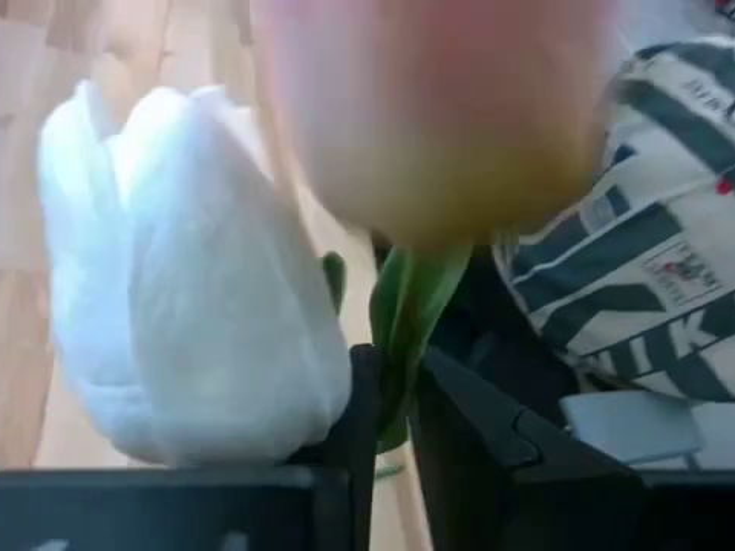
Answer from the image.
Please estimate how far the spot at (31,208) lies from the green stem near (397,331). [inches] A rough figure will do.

13

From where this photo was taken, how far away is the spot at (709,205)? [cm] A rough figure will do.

68

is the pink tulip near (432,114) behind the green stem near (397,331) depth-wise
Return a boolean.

False

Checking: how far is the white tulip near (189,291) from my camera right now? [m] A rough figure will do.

0.07

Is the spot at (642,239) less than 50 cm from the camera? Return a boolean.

False

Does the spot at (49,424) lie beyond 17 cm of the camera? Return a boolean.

True

